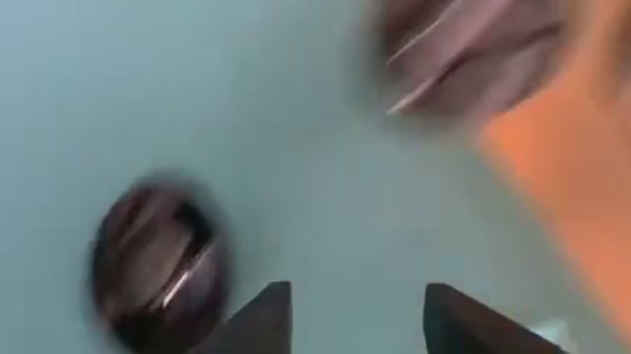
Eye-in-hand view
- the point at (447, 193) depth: 189 mm
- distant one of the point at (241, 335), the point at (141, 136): the point at (141, 136)
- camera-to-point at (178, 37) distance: 178 mm
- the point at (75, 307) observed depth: 165 mm
